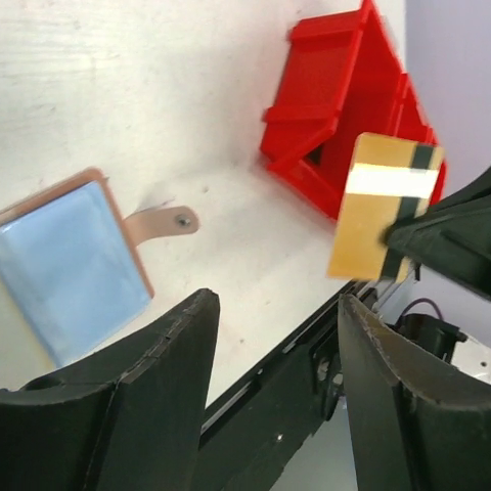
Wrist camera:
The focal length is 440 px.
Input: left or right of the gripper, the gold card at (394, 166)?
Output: Right, that's it.
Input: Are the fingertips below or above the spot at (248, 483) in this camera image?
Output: The fingertips appear above the spot at (248, 483) in the camera image.
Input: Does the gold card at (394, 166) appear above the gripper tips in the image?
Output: Yes.
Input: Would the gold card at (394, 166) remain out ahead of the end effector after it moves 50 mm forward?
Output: yes
